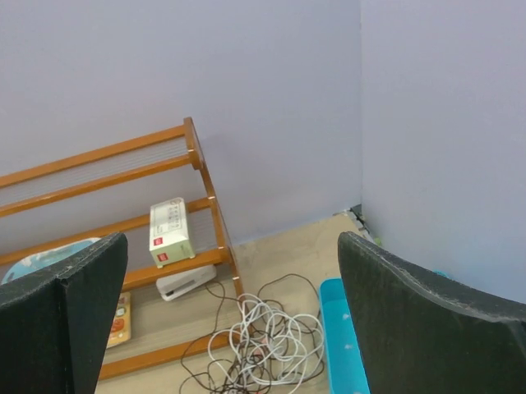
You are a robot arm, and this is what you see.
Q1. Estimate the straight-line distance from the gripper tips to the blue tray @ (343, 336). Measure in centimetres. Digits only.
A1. 44.5

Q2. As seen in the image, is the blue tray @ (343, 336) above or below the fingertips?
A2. below

